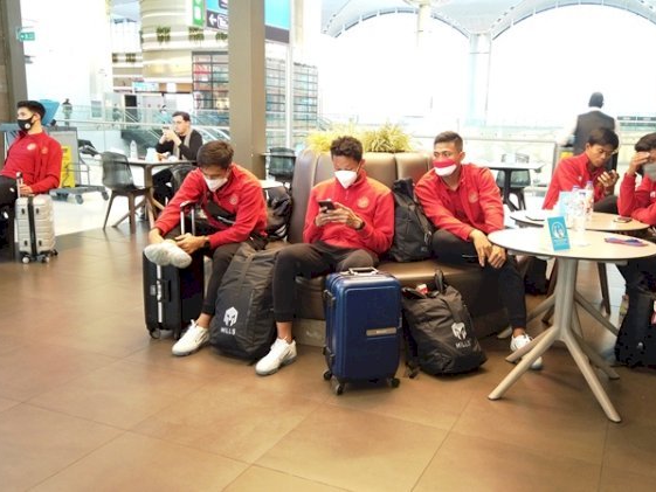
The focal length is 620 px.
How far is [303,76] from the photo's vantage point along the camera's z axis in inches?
318

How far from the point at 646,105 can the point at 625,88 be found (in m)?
1.11

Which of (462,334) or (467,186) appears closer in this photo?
(462,334)

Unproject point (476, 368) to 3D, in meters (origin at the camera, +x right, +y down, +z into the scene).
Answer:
(0.81, 0.67, 3.34)

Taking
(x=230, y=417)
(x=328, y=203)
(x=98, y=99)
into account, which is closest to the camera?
(x=230, y=417)

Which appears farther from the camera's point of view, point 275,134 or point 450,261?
point 275,134

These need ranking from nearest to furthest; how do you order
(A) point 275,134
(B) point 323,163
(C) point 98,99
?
(B) point 323,163 < (A) point 275,134 < (C) point 98,99

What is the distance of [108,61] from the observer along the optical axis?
1501 centimetres

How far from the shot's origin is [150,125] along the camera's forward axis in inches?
415

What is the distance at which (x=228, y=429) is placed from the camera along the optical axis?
2693mm

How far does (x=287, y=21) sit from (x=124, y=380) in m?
4.41

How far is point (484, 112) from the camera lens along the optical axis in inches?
721

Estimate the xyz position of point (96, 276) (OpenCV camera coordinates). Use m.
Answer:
(-1.92, 0.25, 5.24)

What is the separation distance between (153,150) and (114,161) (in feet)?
2.31

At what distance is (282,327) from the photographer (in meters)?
3.43

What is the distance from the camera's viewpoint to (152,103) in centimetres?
1224

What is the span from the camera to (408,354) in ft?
11.2

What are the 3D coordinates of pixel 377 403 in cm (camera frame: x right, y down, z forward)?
(24, 76, 295)

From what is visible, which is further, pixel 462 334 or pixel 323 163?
pixel 323 163

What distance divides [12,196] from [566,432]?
5155 millimetres

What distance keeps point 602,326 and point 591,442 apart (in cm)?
163

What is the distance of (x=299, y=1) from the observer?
1259 cm

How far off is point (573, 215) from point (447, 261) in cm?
83
